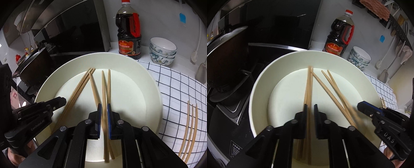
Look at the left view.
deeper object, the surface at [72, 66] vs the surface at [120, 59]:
surface at [72, 66]
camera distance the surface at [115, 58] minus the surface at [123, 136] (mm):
154
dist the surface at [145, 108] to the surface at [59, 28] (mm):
582
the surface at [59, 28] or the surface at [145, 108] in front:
surface at [145, 108]
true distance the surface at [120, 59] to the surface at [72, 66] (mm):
151
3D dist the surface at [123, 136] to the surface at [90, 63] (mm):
234
